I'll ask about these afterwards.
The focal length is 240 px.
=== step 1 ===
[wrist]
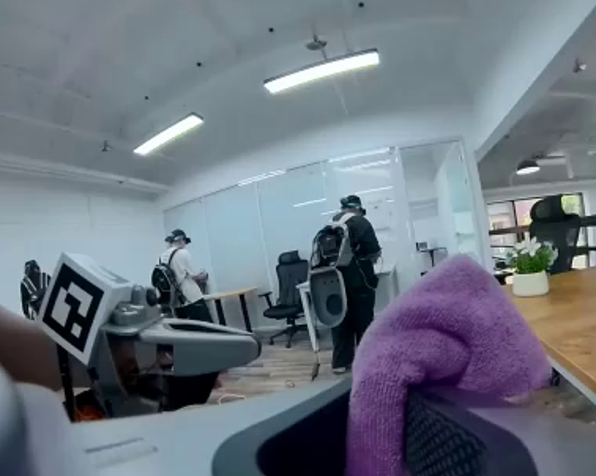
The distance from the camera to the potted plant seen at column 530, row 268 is 0.52 m.
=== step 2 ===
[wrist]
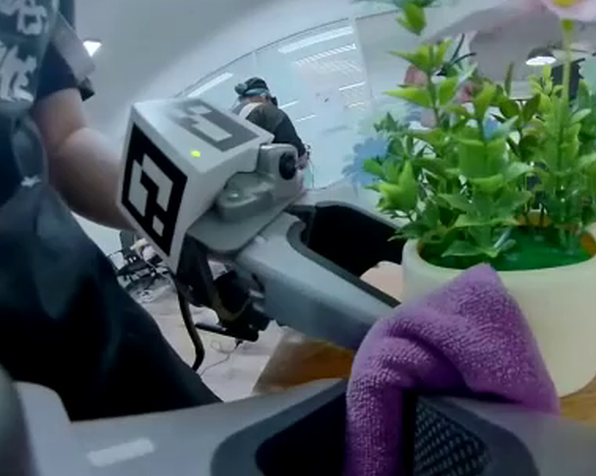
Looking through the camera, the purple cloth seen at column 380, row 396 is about 0.07 m away.
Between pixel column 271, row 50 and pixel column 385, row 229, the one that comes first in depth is pixel column 385, row 229.
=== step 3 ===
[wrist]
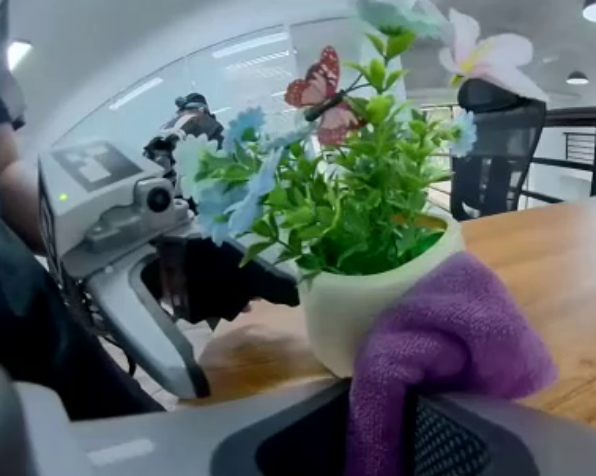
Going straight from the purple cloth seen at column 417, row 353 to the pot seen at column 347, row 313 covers 0.04 m.
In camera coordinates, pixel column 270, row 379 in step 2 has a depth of 0.17 m.
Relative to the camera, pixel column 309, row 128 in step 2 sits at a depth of 2.52 m.
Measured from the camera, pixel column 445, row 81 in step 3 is 3.56 m away.
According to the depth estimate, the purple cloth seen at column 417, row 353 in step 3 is 0.08 m from the camera.
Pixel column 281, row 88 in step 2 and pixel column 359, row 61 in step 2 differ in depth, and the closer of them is pixel column 359, row 61 in step 2.
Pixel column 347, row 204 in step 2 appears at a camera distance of 0.17 m.
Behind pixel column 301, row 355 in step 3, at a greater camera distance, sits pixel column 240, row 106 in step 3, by 2.29 m.
